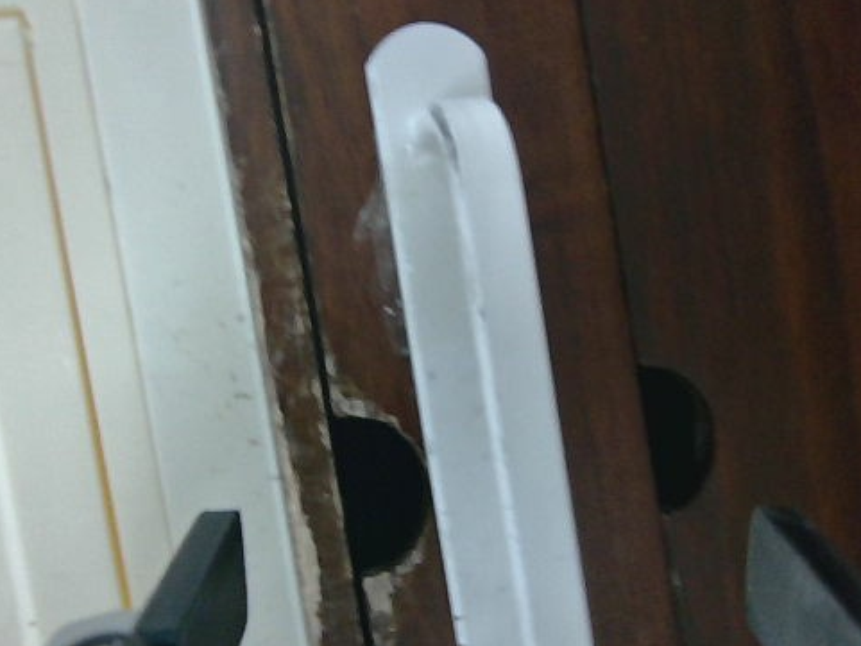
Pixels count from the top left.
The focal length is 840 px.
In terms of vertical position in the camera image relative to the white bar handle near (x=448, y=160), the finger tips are further down.
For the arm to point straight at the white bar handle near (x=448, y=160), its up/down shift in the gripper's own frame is 2.5 in up.
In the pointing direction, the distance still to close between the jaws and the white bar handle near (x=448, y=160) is 1.1 in.
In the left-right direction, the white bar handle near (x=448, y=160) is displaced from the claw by 0.4 in to the left.
